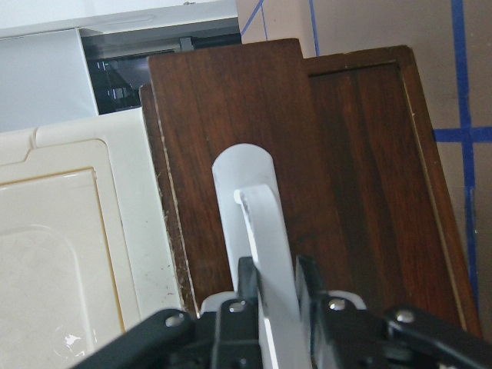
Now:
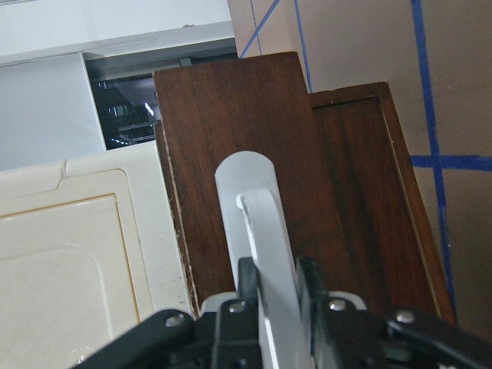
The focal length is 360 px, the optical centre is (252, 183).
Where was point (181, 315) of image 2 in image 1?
on the gripper
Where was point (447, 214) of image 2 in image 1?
[476, 197]
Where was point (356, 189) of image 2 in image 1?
[371, 167]
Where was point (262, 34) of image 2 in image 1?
[265, 3]
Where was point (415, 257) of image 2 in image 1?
[436, 245]
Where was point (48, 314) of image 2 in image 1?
[16, 304]
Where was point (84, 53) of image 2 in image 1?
[80, 29]
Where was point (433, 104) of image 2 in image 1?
[467, 67]
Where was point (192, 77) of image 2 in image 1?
moved
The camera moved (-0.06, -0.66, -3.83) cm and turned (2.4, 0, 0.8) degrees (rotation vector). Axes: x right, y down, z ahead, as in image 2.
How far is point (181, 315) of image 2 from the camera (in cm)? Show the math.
In image 1: it moves with the camera, so can't triangulate
Estimated depth: about 10.5 cm
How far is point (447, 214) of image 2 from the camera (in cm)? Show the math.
In image 1: (476, 197)
Lens distortion: small
Corrected for the turn = (476, 197) rotated by (-2.4, 0, -0.8) degrees = (477, 209)
Shift in x = 477 - 447 = 30 px
Pixels from centre = 477 - 252 = 225 px
Depth = (focal length * move right - pixels from centre * move ahead) / shift = (360 * (-0.06) - 225 * (-3.83)) / 30 = (-21.6 - (-861.75)) / 30 = 840.15 / 30 = 28.0 cm
